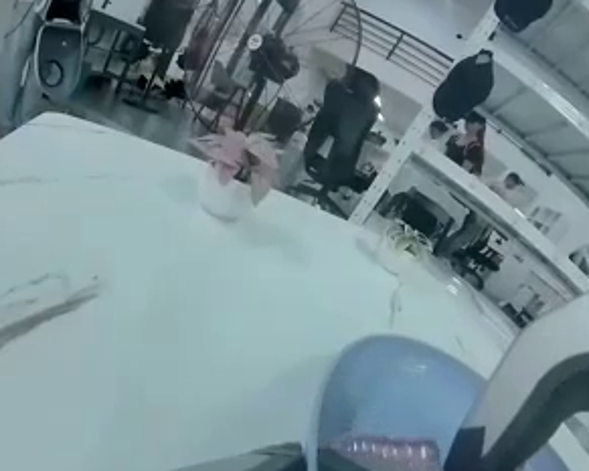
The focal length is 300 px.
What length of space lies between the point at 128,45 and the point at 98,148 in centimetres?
355.6

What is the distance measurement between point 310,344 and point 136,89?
3955 millimetres

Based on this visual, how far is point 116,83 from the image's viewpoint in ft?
9.887

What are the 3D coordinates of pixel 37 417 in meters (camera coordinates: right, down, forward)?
(-0.093, 0.059, 0.077)

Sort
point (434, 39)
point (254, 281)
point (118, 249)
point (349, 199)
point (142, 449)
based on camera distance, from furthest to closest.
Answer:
point (434, 39) → point (349, 199) → point (254, 281) → point (118, 249) → point (142, 449)

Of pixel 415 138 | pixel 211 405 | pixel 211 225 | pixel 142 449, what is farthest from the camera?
pixel 415 138

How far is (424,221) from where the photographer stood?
217.1cm

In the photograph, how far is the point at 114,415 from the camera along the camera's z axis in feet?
0.308

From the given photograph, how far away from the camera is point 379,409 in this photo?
6.09 inches

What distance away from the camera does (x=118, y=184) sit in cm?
26.3

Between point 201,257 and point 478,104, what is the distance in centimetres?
104.0

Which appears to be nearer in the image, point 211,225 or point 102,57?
point 211,225

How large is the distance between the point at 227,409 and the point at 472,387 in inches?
7.06

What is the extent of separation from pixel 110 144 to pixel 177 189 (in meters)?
0.114

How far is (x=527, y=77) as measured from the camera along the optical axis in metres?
0.849

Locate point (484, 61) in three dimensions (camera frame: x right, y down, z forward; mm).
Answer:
(594, -591, 861)

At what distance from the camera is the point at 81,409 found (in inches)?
3.51

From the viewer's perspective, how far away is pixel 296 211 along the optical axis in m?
0.483

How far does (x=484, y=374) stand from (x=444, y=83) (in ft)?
3.038

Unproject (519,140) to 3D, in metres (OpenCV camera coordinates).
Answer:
(1.106, -0.528, 1.336)

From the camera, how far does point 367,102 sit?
204.4 centimetres

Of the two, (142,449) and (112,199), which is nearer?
(142,449)

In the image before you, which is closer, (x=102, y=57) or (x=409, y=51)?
(x=102, y=57)
